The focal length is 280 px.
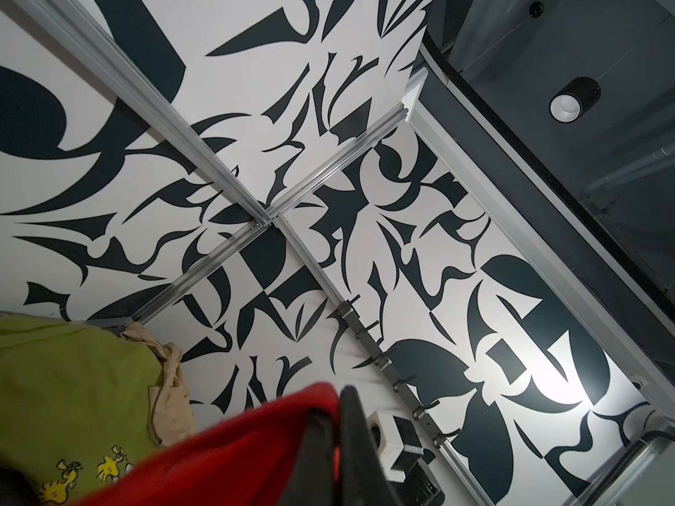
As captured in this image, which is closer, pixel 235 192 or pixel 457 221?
pixel 235 192

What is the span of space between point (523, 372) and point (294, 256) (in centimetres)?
67.6

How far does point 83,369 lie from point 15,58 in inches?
16.03

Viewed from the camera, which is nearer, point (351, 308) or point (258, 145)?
point (258, 145)

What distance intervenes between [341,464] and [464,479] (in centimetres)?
85.6

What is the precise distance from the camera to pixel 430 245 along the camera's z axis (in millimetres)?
813

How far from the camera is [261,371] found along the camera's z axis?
0.767 m

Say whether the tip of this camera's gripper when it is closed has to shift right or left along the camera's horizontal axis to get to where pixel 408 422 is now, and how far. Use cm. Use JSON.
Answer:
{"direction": "right", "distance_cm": 6.9}

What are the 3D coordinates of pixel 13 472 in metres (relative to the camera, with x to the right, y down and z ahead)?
(-0.369, 0.232, 0.326)

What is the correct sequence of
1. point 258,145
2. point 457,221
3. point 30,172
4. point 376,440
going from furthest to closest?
point 457,221 → point 258,145 → point 30,172 → point 376,440

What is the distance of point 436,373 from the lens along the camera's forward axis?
765 millimetres

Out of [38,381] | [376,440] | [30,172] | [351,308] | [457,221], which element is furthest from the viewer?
[457,221]

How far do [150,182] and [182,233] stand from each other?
193 mm

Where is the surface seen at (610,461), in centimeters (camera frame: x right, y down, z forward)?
(67.4, 48.4, 73.0)

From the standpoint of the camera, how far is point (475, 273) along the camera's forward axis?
0.800 meters

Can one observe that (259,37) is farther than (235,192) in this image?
No

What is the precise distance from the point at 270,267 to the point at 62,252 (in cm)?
44.2

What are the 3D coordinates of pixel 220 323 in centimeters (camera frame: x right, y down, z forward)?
(-32.2, 18.0, 78.4)

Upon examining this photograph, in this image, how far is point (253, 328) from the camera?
0.783 meters

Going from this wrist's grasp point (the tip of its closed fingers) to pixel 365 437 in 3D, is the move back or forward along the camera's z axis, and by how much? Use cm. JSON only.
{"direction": "back", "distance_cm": 2.5}

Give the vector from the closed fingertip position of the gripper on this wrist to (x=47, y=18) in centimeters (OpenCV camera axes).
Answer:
(-22.2, -21.6, 11.2)

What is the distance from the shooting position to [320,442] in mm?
70

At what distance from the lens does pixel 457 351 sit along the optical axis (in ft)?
2.535

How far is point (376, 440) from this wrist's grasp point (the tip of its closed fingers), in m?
0.189

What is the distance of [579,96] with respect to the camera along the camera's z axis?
1468 millimetres

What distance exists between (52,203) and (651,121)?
315.7 cm

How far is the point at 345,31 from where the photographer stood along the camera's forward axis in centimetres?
45.3
